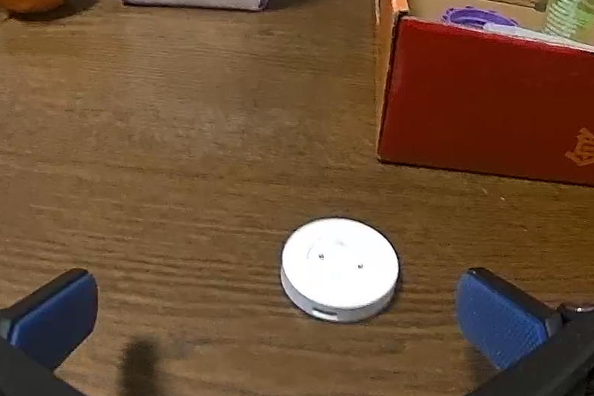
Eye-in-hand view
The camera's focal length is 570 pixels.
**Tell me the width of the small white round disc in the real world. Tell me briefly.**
To fit around the small white round disc, the fingers should spread 42 mm.

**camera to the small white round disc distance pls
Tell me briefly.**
The small white round disc appears at a camera distance of 189 mm.

